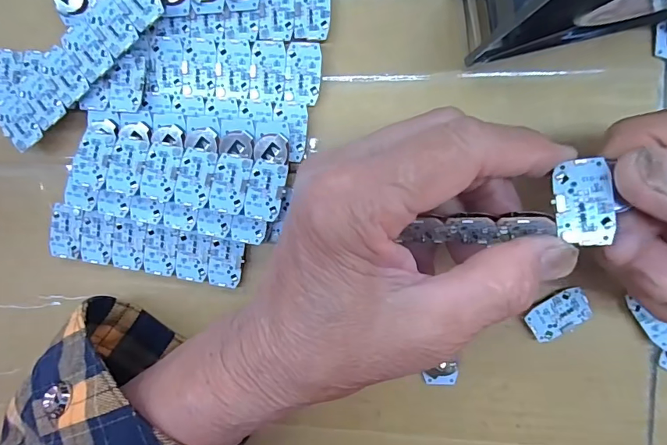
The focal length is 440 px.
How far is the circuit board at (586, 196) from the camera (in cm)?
15.2
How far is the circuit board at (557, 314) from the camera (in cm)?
21.4
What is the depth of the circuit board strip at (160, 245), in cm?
23.5
